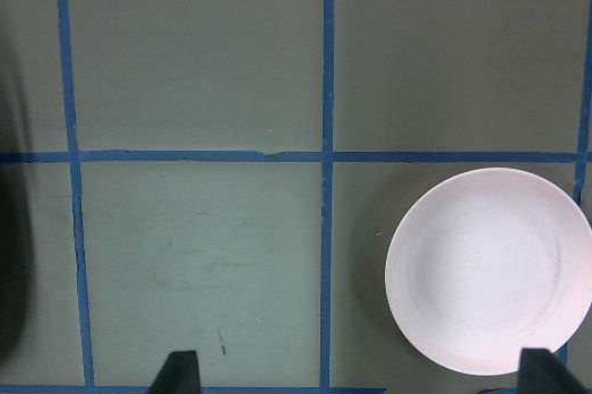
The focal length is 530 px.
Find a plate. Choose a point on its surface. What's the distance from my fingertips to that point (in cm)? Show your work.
Where the fingertips would meet: at (357, 363), depth ≈ 15.9 cm
Plate: at (492, 264), depth ≈ 50.9 cm
Ahead = object depth − fingertip depth = 50.9 − 15.9 = 35.0 cm
Right of the fingertips ≈ 15.5 cm
Down from the fingertips ≈ -1.0 cm
Total distance = √(ahead² + right² + down²) = √(35.0² + 15.5² + (-1.0)²) = 38.3 cm
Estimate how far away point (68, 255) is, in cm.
51.0
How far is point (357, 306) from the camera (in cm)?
52.0
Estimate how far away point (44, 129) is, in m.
0.490
